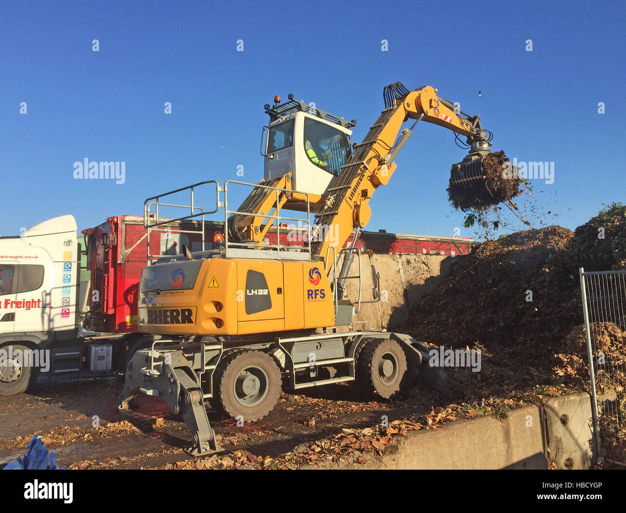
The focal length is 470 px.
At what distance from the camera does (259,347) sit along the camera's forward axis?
7.70 meters

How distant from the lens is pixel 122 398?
791cm

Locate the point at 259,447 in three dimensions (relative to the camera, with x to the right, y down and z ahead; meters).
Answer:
(-0.71, 2.56, 6.29)

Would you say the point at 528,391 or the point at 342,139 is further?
the point at 342,139

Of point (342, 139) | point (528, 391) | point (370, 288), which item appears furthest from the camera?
point (370, 288)

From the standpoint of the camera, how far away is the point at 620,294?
6820 millimetres

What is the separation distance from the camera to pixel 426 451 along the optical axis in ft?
15.9

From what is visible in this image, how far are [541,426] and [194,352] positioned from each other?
4.91 meters

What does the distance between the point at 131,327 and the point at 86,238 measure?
9.50 ft

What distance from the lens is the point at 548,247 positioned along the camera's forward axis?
38.5ft

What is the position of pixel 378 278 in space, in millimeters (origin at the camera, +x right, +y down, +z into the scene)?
(1289, 428, 9242)

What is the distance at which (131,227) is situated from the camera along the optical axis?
11.1 m

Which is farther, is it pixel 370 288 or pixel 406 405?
pixel 370 288

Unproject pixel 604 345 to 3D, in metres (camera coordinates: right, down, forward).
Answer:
(4.50, 1.37, 7.23)

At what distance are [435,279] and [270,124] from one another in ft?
24.1

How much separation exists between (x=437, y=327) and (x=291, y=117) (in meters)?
6.37

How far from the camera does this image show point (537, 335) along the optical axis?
10023 mm

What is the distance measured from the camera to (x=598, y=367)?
706cm

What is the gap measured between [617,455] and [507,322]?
4.51m

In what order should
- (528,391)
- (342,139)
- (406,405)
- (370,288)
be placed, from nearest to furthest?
(528,391), (406,405), (342,139), (370,288)

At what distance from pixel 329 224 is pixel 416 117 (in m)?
4.30

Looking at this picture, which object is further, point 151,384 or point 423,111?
point 423,111

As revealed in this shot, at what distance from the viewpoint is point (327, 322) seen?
8312mm
